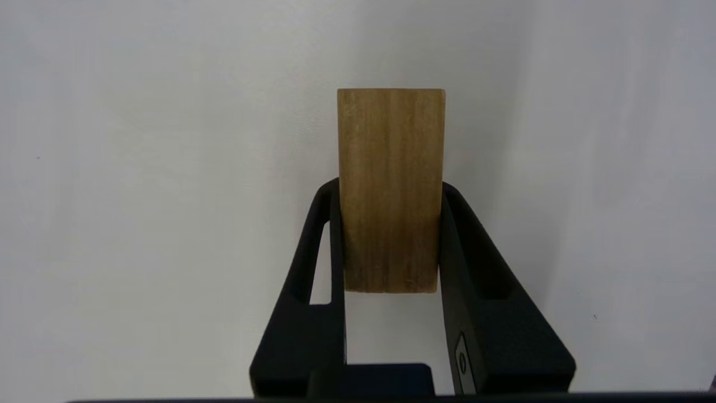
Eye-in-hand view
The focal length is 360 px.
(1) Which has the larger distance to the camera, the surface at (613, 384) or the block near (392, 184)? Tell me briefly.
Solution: The surface at (613, 384) is more distant.
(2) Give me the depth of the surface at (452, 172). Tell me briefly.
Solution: 14.3 cm or so.
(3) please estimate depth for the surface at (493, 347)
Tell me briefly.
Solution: Looks like 6.5 cm.
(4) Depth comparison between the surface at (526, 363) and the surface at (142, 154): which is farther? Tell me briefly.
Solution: I think the surface at (142, 154).
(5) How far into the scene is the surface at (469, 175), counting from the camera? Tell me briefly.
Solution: 14.3 cm.
